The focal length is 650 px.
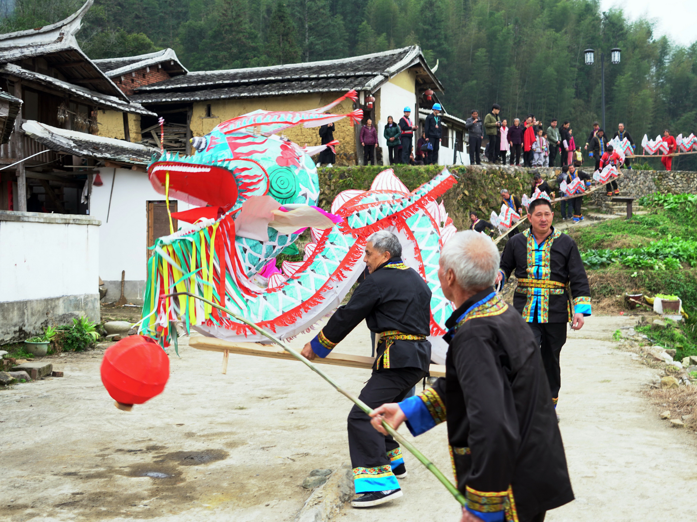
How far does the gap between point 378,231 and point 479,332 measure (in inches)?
99.4

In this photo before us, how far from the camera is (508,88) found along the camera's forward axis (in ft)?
131

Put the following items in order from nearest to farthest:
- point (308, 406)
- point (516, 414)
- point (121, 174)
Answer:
point (516, 414), point (308, 406), point (121, 174)

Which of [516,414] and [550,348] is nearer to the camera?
[516,414]

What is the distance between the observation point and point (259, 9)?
40.7 metres

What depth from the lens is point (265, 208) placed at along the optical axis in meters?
4.51

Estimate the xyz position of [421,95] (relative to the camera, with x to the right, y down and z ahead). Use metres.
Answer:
(2.69, -6.13, 24.23)

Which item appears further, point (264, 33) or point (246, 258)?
point (264, 33)

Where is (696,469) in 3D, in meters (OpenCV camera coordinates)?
(2.30, 1.37, 4.35)

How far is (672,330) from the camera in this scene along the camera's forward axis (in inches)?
405

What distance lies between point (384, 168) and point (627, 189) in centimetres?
926

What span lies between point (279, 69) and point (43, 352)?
15080 millimetres

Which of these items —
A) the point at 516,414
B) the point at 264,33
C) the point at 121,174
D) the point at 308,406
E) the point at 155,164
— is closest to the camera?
the point at 516,414

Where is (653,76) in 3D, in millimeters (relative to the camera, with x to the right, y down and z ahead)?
(22177, -13457, 47956)

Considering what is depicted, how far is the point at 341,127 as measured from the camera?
67.2 feet

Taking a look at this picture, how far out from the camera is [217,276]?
4.18 m

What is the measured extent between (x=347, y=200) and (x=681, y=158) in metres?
47.7

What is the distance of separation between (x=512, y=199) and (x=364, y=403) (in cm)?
1466

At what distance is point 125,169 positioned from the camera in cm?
1518

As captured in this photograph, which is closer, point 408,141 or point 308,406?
point 308,406

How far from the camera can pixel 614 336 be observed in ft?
31.9

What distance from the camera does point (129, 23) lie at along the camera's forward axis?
38.2 metres

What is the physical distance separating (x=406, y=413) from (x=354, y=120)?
308 centimetres
